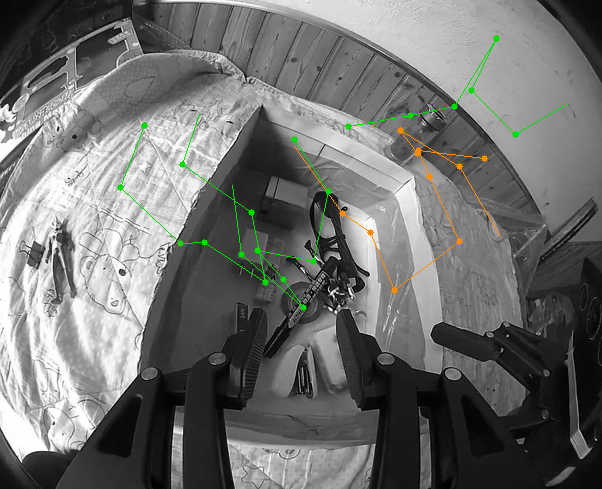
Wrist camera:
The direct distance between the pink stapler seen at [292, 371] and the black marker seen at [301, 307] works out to 7.0 cm.
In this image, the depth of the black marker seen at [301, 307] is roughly 24.7 cm.
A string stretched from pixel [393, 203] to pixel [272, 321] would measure 23.3 cm.
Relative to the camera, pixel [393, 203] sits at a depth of 31.3 cm.
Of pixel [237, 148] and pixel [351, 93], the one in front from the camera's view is pixel [237, 148].
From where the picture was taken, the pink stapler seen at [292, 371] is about 21.0 cm away.
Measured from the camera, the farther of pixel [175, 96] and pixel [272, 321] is pixel [175, 96].
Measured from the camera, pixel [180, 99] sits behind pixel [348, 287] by 8.4 cm.
